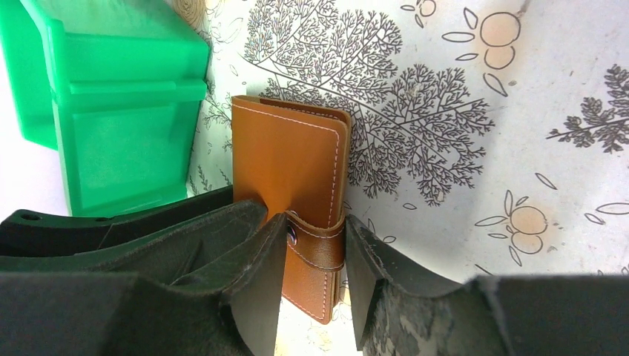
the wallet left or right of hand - Left
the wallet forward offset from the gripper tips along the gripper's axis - 2.6 centimetres
